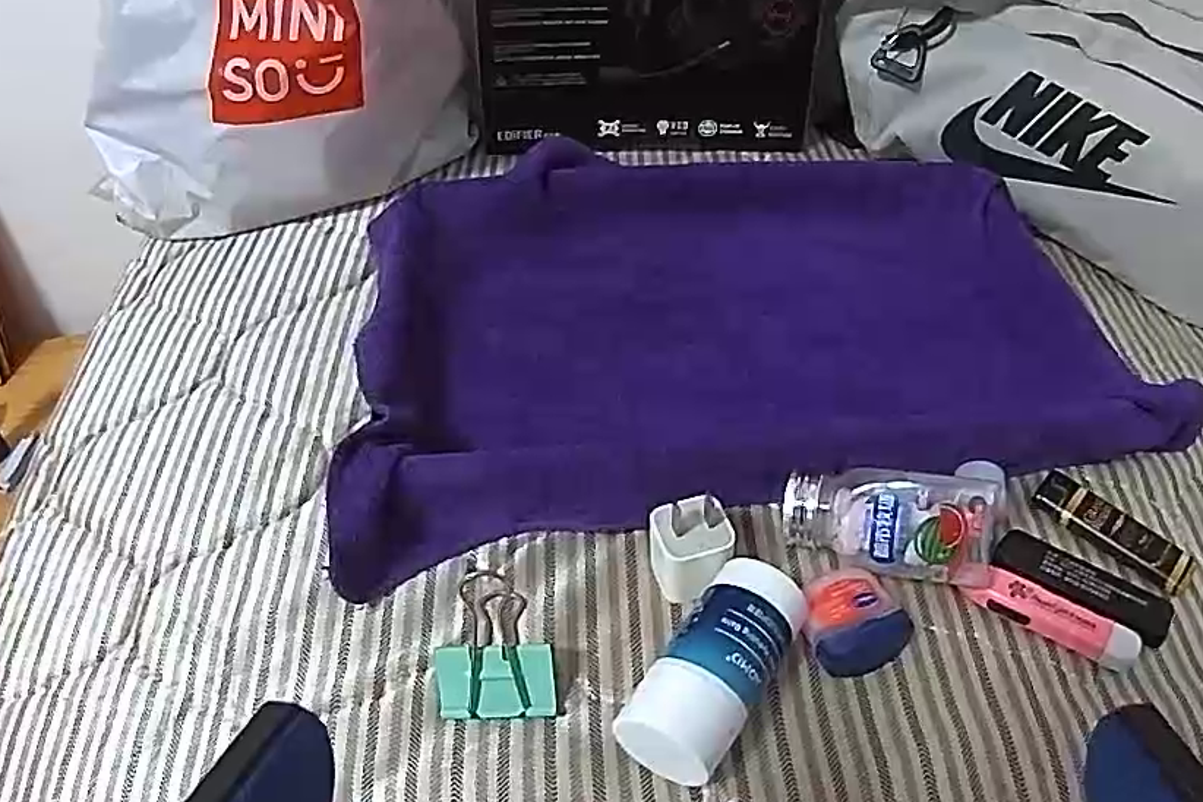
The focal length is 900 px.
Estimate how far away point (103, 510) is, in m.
0.347
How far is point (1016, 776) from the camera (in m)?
0.289
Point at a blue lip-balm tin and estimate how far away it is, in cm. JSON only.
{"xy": [858, 618], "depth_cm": 31.4}
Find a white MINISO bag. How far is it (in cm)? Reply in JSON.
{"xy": [258, 25], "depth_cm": 38.4}
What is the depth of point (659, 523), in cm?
32.9
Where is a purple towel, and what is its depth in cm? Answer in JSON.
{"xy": [726, 318], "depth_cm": 44.4}
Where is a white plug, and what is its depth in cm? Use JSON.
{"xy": [690, 545], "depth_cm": 32.4}
